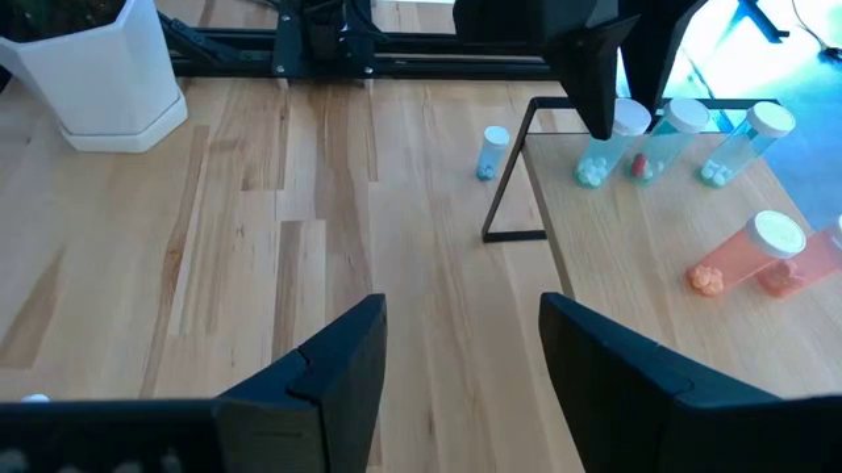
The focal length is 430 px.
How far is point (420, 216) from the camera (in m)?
0.454
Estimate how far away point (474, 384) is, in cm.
36.9
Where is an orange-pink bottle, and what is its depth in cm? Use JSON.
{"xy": [770, 241], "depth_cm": 21.5}
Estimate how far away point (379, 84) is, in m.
0.557
